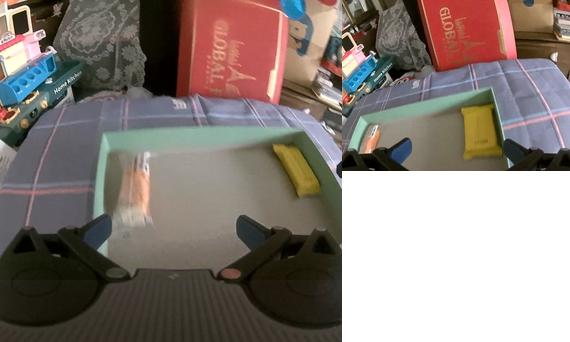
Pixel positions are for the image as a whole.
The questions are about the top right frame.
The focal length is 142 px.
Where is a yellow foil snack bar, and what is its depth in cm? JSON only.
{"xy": [480, 132], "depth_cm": 25.8}
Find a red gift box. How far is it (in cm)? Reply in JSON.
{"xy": [467, 22], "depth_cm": 44.5}
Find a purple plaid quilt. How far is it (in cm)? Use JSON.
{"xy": [537, 93], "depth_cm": 30.3}
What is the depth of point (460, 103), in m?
0.309
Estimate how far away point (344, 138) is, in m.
0.400
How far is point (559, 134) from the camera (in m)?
0.222
